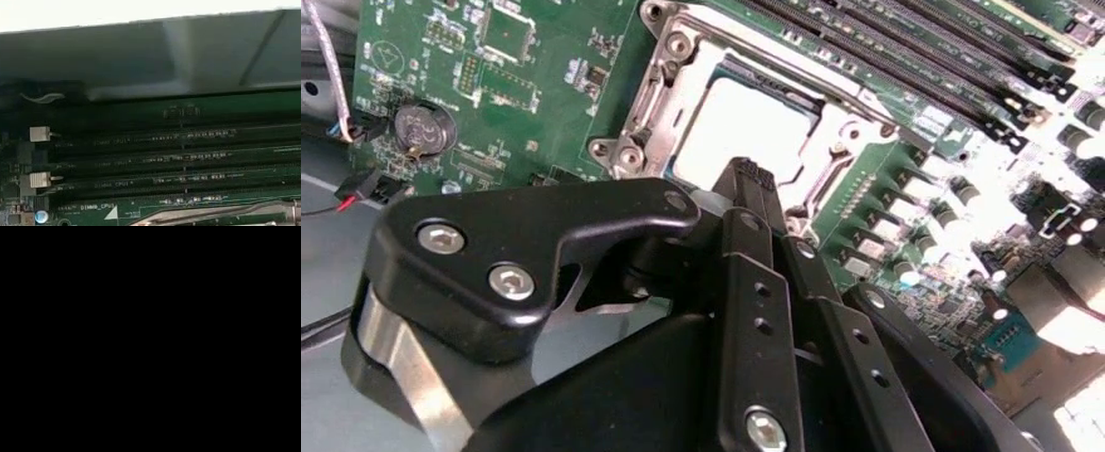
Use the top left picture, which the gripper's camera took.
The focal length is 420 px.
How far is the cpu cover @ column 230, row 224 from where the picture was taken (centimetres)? 19.5 cm.
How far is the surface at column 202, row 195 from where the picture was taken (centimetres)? 19.8 cm.
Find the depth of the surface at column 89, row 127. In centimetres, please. 20.9 cm.
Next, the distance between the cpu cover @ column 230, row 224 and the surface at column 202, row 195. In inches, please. 0.7 in.
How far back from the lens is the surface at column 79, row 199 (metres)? 0.204 m.
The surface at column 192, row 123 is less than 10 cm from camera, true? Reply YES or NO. NO.
